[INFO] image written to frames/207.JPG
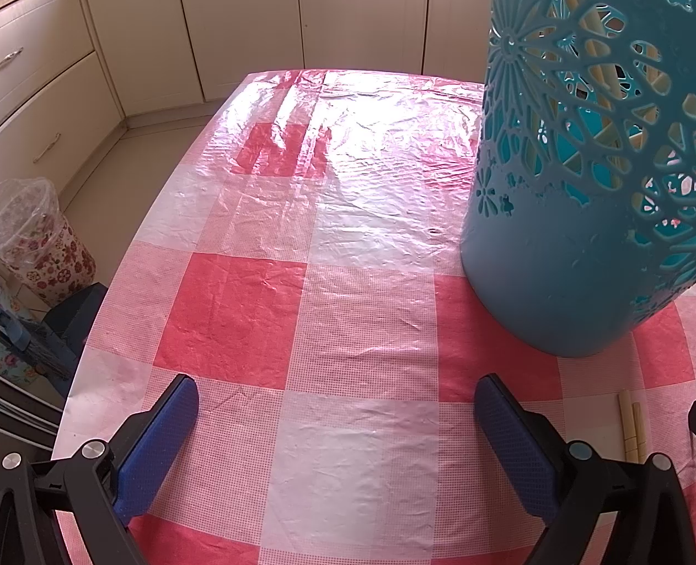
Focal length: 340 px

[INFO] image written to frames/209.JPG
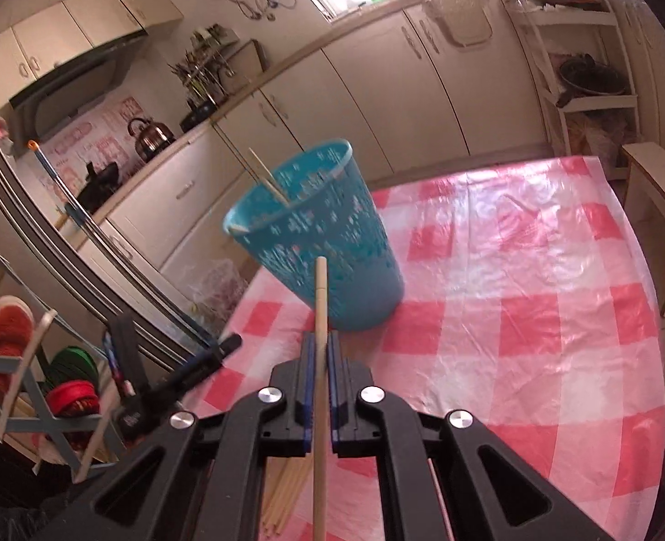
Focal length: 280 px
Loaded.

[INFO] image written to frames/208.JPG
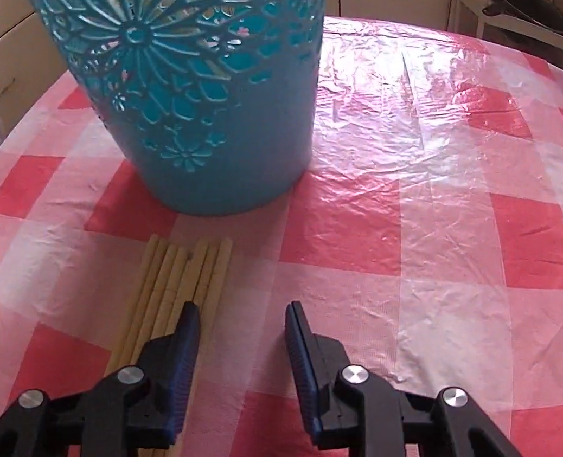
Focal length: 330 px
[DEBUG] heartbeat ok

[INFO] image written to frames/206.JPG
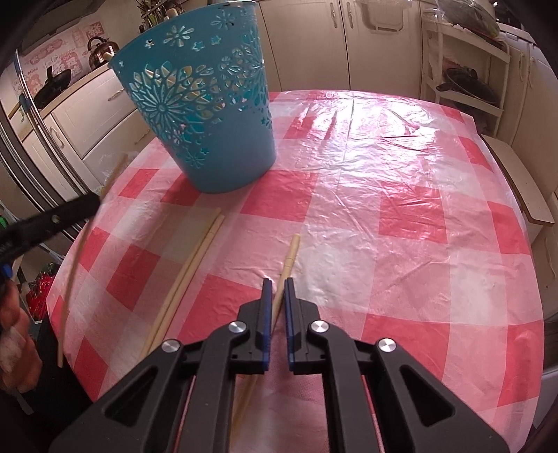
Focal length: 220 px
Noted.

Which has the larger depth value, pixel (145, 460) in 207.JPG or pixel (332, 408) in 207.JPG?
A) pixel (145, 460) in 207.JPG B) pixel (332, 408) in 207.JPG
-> B
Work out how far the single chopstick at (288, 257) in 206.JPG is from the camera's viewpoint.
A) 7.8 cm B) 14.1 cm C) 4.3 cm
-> B
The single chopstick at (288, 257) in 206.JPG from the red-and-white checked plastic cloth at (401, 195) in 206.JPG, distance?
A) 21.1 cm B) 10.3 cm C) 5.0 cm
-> B
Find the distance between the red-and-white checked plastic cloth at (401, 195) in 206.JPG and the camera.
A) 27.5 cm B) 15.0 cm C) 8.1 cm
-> B
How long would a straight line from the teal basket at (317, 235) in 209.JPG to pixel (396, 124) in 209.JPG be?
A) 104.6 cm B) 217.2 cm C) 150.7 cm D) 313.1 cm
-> A
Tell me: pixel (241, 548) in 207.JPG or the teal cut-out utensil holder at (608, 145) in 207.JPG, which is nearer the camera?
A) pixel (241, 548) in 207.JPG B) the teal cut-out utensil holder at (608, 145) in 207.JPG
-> B
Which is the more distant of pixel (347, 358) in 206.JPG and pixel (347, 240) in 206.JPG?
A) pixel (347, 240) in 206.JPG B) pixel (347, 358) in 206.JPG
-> A
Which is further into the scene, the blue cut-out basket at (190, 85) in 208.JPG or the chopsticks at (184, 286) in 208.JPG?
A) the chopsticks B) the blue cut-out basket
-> A
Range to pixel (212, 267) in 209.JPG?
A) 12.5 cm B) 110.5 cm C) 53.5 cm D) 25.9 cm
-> B
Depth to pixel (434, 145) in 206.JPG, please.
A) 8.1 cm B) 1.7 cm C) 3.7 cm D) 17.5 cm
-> D
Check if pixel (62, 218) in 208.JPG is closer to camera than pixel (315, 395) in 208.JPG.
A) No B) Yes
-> A
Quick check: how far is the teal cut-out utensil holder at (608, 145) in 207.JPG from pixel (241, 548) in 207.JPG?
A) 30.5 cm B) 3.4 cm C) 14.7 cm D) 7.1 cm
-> C
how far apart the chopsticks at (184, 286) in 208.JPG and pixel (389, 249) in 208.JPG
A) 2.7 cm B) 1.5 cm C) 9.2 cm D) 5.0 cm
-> C
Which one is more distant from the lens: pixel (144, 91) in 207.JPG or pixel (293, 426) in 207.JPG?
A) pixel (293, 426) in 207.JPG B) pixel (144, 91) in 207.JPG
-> B
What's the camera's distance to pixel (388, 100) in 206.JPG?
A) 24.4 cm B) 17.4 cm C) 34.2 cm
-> A
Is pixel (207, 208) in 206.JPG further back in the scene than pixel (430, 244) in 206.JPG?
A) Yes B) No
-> A
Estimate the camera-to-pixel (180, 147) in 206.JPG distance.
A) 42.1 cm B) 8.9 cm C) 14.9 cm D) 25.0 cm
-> C
